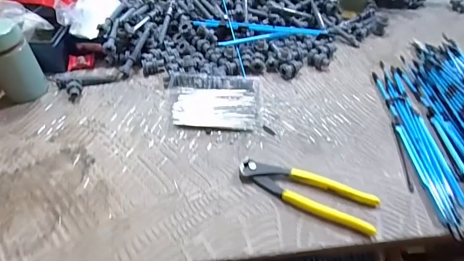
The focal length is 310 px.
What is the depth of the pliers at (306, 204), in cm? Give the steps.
Opposite edges: (238, 173), (374, 226)
Physical span across the view ≈ 18.0 cm
Apparent span = √((374 − 238)² + (226 − 173)²) = 146 px
Distance from the camera = focal length × physical span ÷ apparent span = 310 × 18.0 ÷ 146 = 38.2 cm
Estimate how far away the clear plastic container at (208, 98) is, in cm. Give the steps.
Opposite edges: (170, 99), (259, 105)
Physical span across the view ≈ 13.9 cm
Apparent span = √((259 − 170)² + (105 − 99)²) = 89 px
Distance from the camera = focal length × physical span ÷ apparent span = 310 × 13.9 ÷ 89 = 48.4 cm
